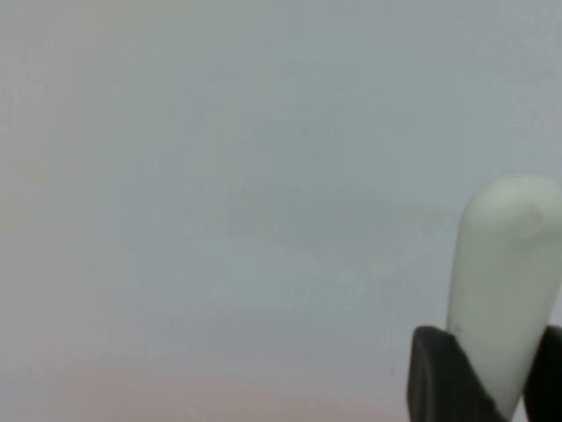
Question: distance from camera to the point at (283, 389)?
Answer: 34.3 cm

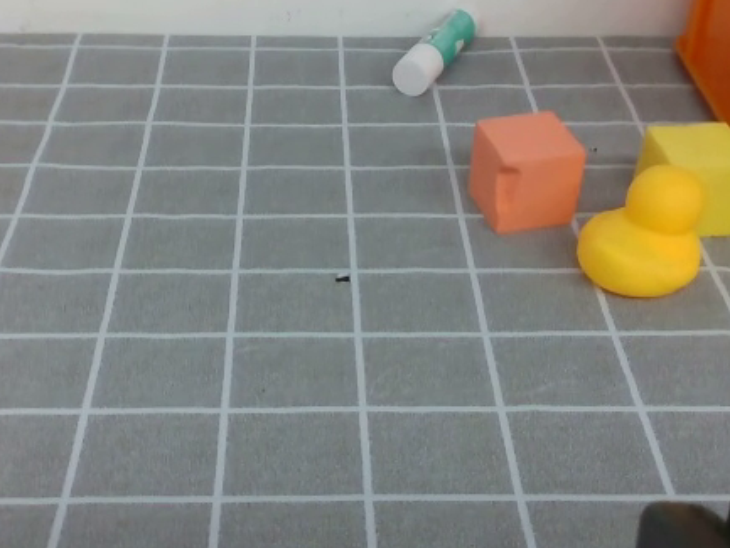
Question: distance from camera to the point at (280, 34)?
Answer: 59.8 cm

